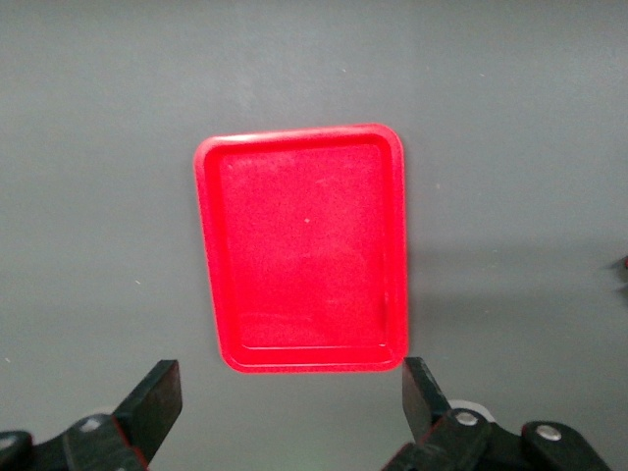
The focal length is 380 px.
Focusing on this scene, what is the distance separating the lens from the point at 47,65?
1.653 ft

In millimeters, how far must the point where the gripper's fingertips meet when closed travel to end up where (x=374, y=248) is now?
368

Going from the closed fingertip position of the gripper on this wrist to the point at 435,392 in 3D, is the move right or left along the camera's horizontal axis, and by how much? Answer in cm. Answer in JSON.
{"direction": "right", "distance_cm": 4.8}

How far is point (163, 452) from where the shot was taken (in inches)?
24.93

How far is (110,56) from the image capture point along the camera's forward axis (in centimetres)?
49.4

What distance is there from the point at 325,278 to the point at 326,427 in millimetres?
246

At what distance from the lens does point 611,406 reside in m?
0.540

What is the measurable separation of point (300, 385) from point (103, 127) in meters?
0.465

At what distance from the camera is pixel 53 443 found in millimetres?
107

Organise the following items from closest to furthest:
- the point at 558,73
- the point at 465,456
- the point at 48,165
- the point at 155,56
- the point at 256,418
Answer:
1. the point at 465,456
2. the point at 558,73
3. the point at 155,56
4. the point at 48,165
5. the point at 256,418

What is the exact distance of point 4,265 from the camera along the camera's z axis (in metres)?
0.578

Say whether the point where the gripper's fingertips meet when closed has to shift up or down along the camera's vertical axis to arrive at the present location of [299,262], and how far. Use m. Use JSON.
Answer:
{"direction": "up", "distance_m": 0.030}

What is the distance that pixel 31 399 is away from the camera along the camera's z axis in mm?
632

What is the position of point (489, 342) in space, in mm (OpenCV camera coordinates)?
(243, 146, 535)

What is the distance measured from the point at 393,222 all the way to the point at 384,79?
0.178m

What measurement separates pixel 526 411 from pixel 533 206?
30.4 centimetres

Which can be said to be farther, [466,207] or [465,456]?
[466,207]

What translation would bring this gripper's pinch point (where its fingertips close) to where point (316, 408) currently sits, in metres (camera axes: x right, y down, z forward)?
(0.009, 0.198, 0.420)

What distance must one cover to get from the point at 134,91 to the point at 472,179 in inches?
18.02

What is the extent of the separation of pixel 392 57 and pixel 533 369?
1.537ft

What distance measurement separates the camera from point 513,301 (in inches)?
20.40

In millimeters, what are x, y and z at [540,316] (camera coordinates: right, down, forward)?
(307, 106, 519)

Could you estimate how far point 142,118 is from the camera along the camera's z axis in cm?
50.8

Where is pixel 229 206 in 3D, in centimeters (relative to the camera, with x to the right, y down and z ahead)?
(-12.1, -4.6, 52.4)

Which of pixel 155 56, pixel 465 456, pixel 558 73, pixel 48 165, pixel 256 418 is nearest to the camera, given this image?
pixel 465 456

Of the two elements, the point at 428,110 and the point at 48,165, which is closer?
the point at 428,110

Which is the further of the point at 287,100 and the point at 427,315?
the point at 427,315
